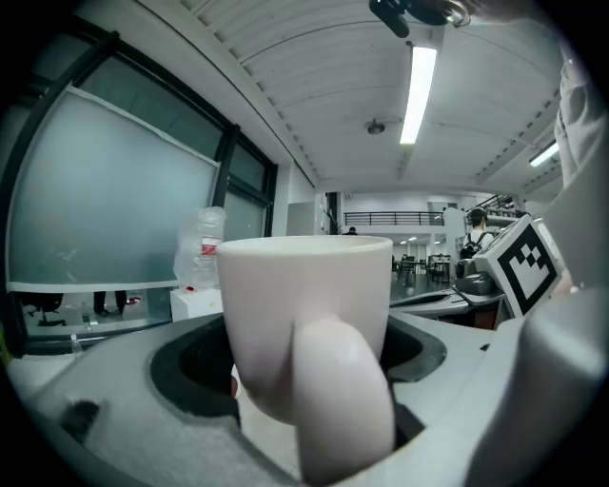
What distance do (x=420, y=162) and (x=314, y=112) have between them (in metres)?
2.009

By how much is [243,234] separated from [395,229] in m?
6.974

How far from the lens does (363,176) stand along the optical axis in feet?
8.937

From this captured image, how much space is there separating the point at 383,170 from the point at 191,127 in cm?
308.5

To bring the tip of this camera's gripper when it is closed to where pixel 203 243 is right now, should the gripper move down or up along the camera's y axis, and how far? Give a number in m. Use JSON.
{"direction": "up", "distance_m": 0.055}

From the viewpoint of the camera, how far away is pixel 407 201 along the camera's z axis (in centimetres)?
603.7

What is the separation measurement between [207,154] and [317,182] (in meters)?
2.285

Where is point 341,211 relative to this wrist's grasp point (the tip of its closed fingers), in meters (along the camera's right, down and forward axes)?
(1.693, -1.494, 6.191)

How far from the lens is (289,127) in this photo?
168.6cm

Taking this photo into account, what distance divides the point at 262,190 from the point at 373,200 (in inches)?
245.69

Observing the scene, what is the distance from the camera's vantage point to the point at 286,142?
5.838ft

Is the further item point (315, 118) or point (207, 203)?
point (315, 118)

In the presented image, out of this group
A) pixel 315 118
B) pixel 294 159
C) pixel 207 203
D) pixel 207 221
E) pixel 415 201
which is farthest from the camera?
pixel 415 201

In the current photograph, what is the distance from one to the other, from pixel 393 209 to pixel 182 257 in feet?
25.393

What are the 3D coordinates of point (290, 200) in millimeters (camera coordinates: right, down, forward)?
(-191, -641, 2072)

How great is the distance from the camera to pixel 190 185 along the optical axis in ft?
3.402

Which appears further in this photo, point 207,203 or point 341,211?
point 341,211

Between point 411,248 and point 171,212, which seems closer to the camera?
point 171,212

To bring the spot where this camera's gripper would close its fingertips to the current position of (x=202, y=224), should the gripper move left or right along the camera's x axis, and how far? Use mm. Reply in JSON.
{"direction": "left", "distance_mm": 535}

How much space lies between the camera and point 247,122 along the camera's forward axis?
4.214 feet

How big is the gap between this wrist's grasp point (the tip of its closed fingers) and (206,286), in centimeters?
82.9

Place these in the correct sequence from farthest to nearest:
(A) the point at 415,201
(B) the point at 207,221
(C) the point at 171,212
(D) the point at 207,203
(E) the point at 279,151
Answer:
(A) the point at 415,201, (E) the point at 279,151, (D) the point at 207,203, (C) the point at 171,212, (B) the point at 207,221

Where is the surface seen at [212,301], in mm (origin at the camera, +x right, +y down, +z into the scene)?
(-483, 313, 658)

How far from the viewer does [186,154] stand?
3.099ft

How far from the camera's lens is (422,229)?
5.911m

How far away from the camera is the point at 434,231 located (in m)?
5.696

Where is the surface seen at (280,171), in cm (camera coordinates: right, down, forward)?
(-36.9, -113.6, 211.5)
